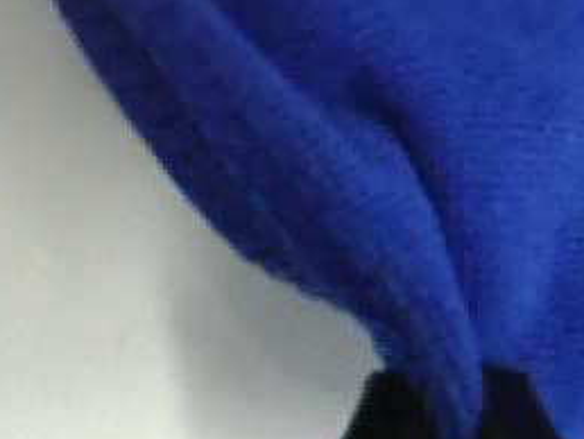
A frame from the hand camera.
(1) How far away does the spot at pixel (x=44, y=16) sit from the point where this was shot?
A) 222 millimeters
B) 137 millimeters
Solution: B
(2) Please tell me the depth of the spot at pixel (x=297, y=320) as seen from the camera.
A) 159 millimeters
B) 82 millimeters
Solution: A
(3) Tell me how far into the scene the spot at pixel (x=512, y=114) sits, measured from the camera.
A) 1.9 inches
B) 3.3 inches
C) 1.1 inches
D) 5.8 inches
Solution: D
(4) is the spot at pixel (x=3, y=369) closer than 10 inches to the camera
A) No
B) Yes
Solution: B
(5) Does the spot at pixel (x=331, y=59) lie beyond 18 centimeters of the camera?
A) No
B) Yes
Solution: A
